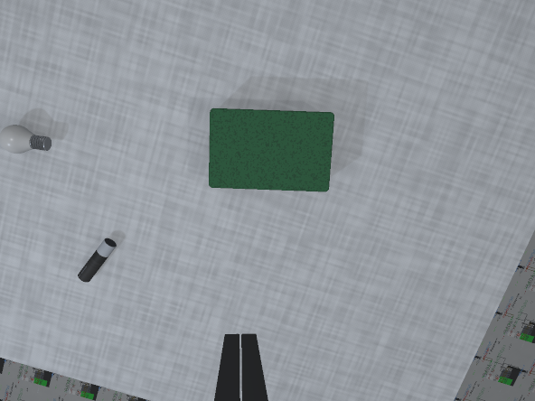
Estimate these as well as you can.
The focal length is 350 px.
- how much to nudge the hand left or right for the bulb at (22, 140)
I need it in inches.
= 8.1 to the left
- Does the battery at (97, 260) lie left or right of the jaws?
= left
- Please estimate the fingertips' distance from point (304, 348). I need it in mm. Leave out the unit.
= 297
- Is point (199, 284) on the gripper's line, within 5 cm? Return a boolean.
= false
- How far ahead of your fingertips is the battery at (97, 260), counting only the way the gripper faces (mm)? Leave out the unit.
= 232
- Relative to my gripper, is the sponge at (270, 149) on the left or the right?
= right
